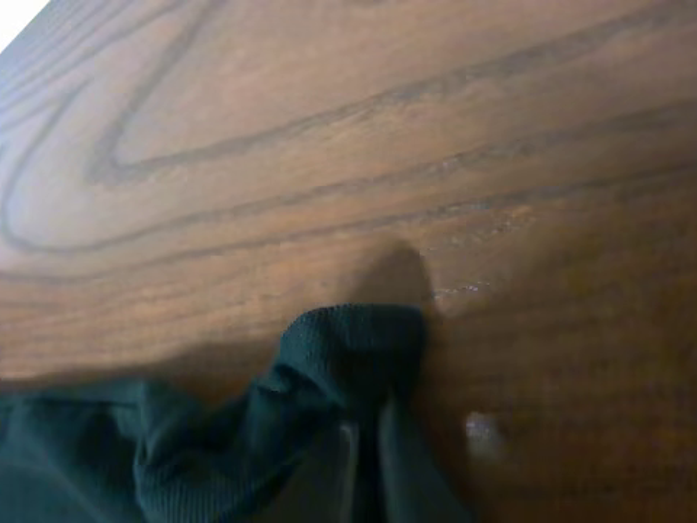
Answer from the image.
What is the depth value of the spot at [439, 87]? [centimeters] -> 10.1 centimeters
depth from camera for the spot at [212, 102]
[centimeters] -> 15.0 centimeters
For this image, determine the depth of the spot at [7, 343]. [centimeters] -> 23.1 centimeters
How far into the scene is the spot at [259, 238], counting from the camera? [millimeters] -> 131 millimeters
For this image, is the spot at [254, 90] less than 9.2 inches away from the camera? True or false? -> true
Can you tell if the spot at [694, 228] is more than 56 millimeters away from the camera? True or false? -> true
